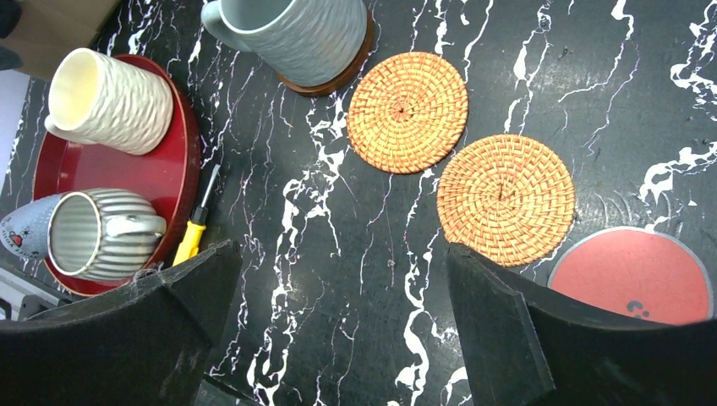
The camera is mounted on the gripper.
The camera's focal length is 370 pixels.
**hey which is further back, the red coaster at (x=628, y=271) or the cream mug at (x=111, y=105)**
cream mug

**quick check: the red tray or the ribbed grey mug at (x=108, y=227) closer to cam?**
ribbed grey mug

**How wide is the ribbed grey mug at (x=108, y=227), so I know how far to open the claw? I need it in centimetres. Digits only.**
12.1

